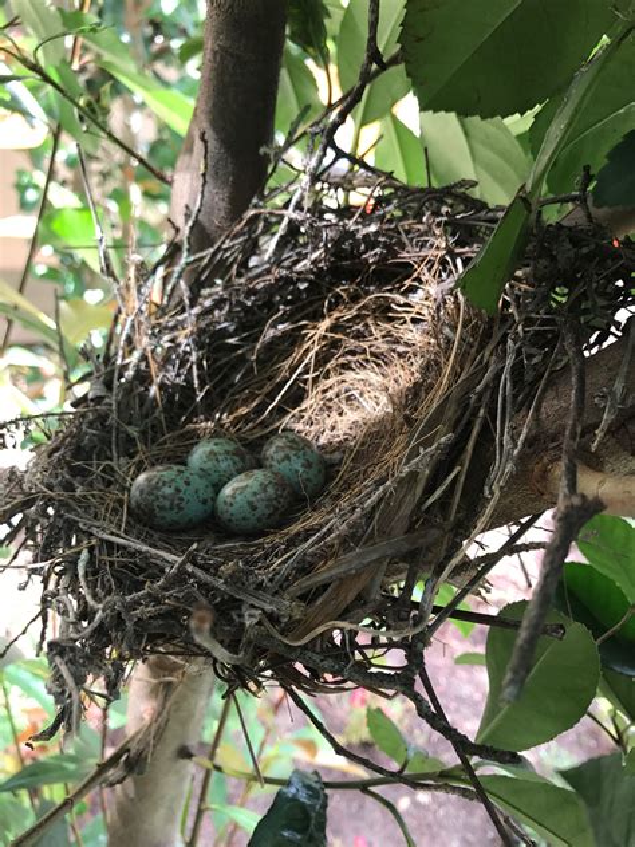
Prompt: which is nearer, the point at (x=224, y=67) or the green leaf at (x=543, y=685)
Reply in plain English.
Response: Measured from the camera, the closer of the point at (x=224, y=67) and the green leaf at (x=543, y=685) is the green leaf at (x=543, y=685).

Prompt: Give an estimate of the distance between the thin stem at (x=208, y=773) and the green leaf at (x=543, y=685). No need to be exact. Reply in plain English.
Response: The Euclidean distance from the thin stem at (x=208, y=773) to the green leaf at (x=543, y=685) measures 6 in.

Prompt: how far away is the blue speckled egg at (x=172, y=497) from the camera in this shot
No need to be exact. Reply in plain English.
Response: The photo places the blue speckled egg at (x=172, y=497) at a depth of 14 in.

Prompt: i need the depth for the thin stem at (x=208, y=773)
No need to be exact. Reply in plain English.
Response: The thin stem at (x=208, y=773) appears at a camera distance of 16 in.

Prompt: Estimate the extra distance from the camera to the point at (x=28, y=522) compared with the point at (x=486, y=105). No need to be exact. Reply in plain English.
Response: The camera's distance to the point at (x=28, y=522) is greater than its distance to the point at (x=486, y=105) by 2 in.

